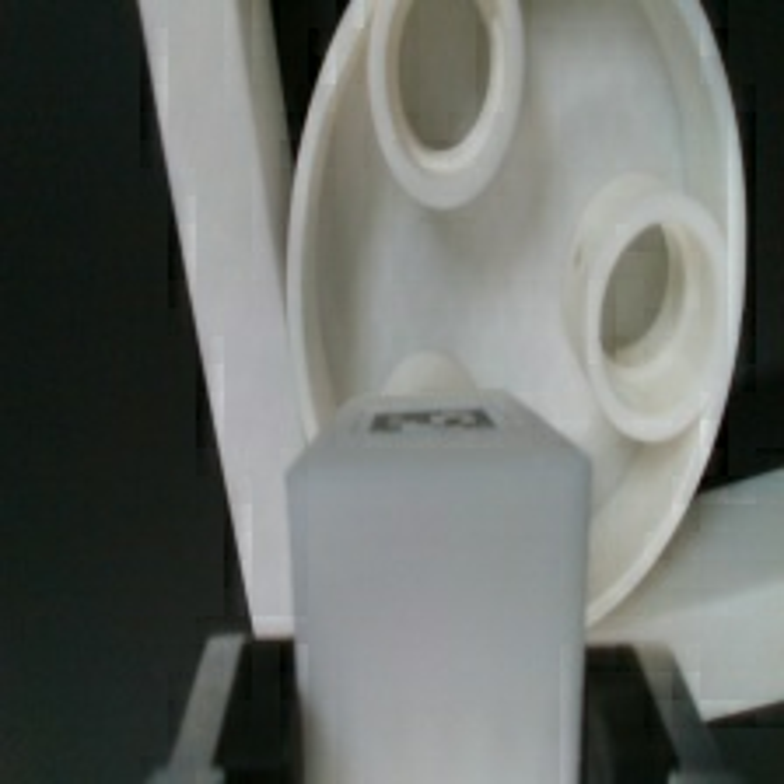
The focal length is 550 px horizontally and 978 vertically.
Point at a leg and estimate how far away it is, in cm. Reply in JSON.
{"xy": [439, 614], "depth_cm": 7.3}
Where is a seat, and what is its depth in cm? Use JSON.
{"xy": [428, 288], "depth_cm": 14.7}
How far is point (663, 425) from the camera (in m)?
0.126
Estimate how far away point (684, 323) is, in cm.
13.3
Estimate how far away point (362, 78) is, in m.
0.128
